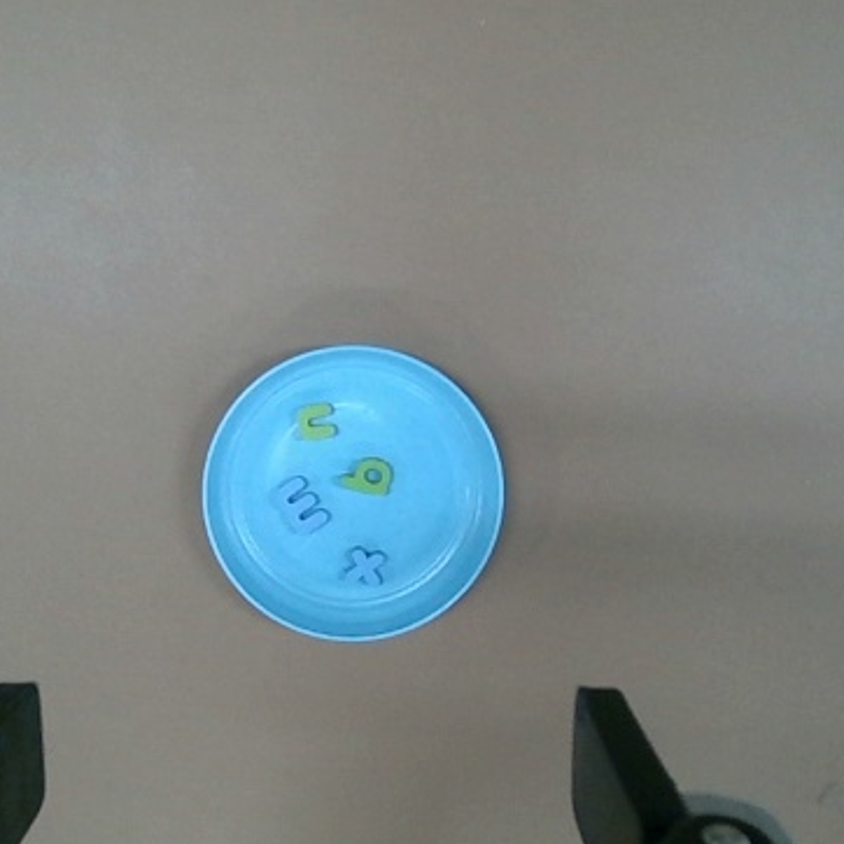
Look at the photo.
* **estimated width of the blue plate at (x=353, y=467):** 0.199 metres.
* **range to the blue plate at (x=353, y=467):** 0.619 metres.
